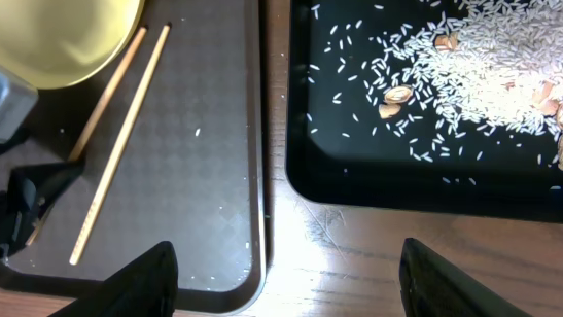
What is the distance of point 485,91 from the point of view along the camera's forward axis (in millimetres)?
230

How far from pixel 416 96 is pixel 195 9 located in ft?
0.583

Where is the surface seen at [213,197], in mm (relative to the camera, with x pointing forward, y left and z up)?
(283, 57, -32)

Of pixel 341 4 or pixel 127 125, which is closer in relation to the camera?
pixel 341 4

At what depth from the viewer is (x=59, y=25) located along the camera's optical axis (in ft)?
0.891

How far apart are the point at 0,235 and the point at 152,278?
222 millimetres

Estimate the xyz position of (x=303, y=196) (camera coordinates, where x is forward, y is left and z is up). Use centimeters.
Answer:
(23.5, -1.5, -2.6)

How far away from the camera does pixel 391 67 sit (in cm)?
23.7

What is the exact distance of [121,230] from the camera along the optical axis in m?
0.306

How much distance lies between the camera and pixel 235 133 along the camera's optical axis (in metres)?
0.267

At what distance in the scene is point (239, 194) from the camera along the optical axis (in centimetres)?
27.9

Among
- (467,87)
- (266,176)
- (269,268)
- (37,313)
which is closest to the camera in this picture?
(467,87)

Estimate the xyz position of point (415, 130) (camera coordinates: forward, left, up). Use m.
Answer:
(0.244, -0.098, 0.021)

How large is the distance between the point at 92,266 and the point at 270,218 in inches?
7.23

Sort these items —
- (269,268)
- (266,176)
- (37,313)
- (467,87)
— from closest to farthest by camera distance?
1. (467,87)
2. (266,176)
3. (269,268)
4. (37,313)

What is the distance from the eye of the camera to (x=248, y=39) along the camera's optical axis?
248 mm

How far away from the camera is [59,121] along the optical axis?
29.2 cm

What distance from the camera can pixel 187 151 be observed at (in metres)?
0.278

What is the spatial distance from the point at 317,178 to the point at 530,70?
16.5 cm

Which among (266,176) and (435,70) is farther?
(266,176)

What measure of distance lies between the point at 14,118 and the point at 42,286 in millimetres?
195

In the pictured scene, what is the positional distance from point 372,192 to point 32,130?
30.1 centimetres

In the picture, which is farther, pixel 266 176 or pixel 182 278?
pixel 182 278
